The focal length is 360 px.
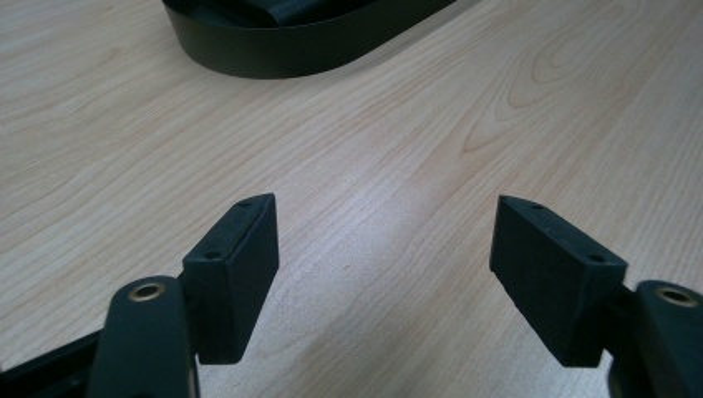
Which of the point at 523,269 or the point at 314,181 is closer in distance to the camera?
the point at 523,269

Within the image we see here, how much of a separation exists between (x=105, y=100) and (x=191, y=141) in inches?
2.72

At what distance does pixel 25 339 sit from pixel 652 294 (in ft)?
0.590

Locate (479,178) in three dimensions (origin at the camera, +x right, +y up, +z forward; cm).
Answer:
(5.9, 1.0, 16.6)

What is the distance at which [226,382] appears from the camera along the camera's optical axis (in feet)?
0.380

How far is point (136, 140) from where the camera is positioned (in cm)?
18.4

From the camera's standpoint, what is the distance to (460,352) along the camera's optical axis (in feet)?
0.396

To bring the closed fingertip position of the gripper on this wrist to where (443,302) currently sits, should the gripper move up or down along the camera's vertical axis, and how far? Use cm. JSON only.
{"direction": "down", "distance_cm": 3.0}

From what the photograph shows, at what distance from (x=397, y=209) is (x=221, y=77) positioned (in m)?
0.140

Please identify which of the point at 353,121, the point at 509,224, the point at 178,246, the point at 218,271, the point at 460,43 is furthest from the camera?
the point at 460,43

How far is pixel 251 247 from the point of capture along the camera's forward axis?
0.079 meters

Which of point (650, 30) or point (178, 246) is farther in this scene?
point (650, 30)

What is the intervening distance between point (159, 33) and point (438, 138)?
0.207 metres

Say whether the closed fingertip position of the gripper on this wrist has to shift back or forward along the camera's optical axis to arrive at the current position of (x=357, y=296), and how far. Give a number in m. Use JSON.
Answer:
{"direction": "forward", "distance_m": 0.020}

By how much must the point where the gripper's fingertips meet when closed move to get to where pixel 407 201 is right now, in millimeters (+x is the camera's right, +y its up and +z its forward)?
(15, 7, 45)

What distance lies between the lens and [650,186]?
0.161m

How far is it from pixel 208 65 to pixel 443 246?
0.177m

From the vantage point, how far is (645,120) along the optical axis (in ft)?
0.616

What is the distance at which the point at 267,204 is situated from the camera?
0.091 metres

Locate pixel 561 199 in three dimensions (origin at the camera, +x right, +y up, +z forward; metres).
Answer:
(0.092, 0.000, 0.158)

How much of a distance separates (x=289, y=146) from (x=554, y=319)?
0.453 ft

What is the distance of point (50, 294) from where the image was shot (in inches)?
5.29

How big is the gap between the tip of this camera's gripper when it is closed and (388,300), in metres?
0.035

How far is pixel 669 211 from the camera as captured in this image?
0.502ft

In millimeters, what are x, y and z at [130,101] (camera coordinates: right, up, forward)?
(-126, 55, 203)

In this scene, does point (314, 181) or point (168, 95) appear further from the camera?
point (168, 95)

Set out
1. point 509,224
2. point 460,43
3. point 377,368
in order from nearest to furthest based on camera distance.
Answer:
point 509,224 < point 377,368 < point 460,43
